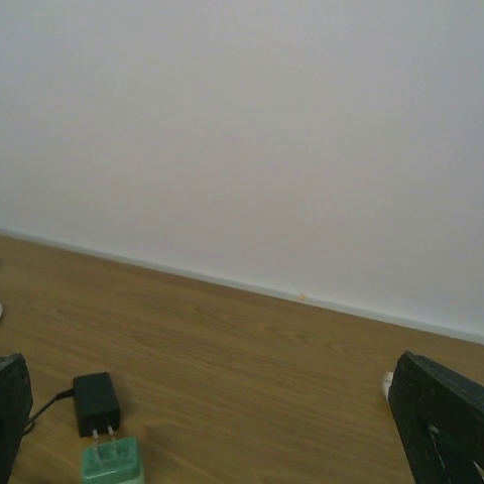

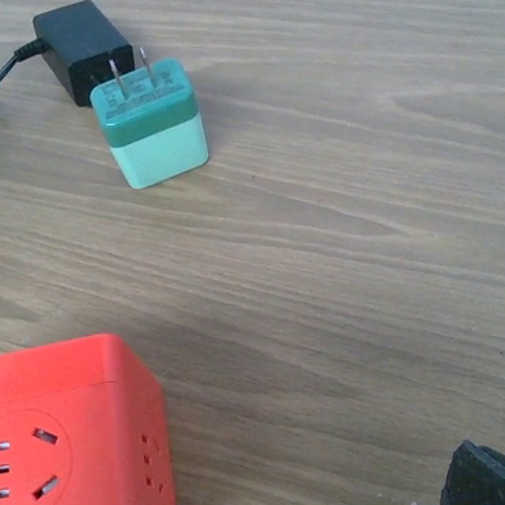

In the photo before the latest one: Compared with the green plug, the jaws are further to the right in the image.
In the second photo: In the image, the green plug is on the left.
